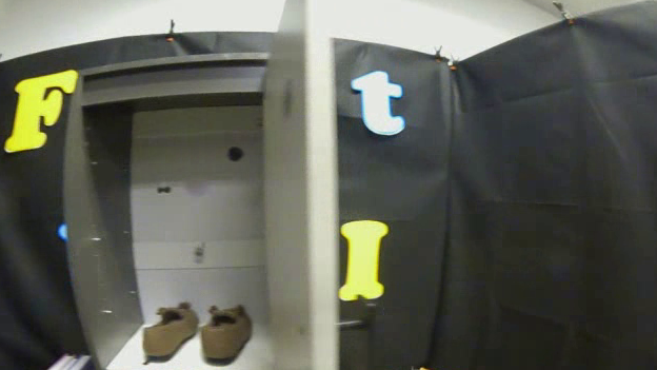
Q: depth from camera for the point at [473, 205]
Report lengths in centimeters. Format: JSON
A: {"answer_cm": 114.3}
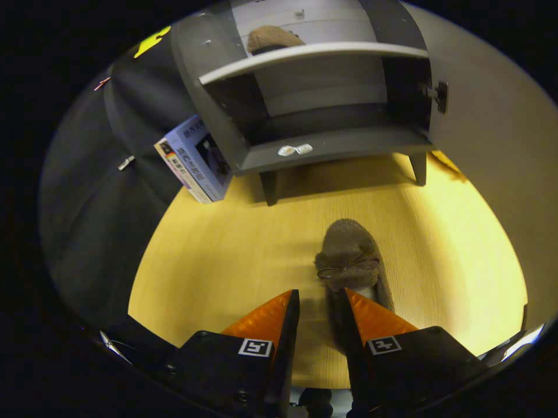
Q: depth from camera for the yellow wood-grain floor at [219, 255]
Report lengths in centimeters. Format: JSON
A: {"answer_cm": 36.2}
